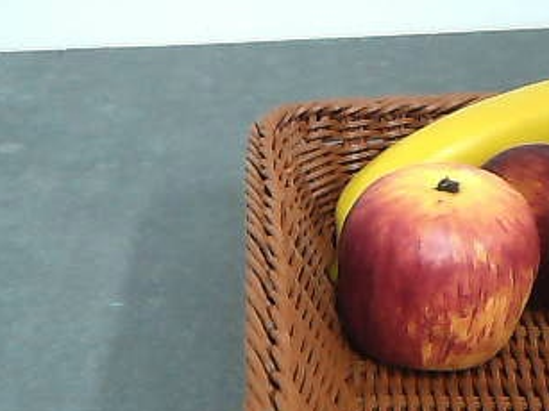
### Does the red-and-yellow apple at (439, 247) stretch wider than 1 in?
(1) No
(2) Yes
2

### What distance separates the red-and-yellow apple at (439, 247) from the camera?
(1) 6 in
(2) 11 in
2

